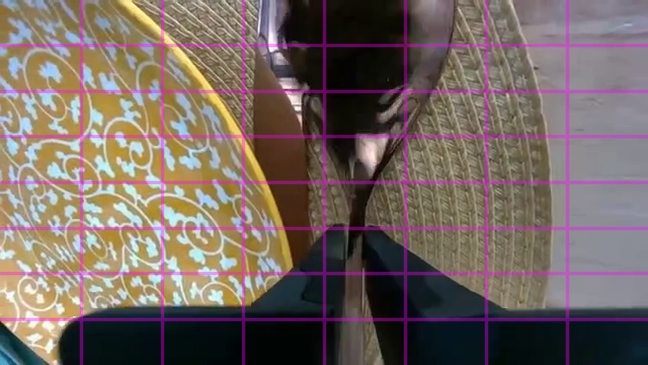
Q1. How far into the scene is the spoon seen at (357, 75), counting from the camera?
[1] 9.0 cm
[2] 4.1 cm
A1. [1] 9.0 cm

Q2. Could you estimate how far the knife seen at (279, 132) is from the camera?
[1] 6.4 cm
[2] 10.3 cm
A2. [2] 10.3 cm

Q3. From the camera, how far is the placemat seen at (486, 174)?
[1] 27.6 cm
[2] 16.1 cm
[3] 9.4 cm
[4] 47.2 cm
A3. [3] 9.4 cm

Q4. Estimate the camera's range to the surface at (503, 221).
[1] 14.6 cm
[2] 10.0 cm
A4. [2] 10.0 cm

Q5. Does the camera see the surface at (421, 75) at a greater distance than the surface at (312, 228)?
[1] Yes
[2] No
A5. [2] No

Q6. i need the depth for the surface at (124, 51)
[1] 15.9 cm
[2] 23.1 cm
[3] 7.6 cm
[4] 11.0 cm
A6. [4] 11.0 cm

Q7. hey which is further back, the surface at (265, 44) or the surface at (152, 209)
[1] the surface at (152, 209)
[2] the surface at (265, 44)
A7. [1] the surface at (152, 209)

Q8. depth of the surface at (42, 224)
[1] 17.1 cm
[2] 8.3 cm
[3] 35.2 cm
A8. [1] 17.1 cm

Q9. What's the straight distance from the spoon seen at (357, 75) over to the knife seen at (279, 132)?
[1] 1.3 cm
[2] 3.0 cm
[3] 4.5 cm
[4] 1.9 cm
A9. [2] 3.0 cm

